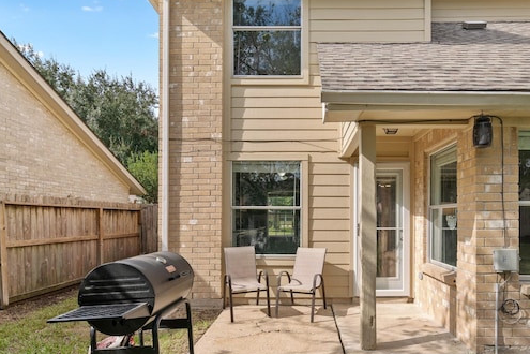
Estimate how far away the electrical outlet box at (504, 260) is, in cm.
372.1
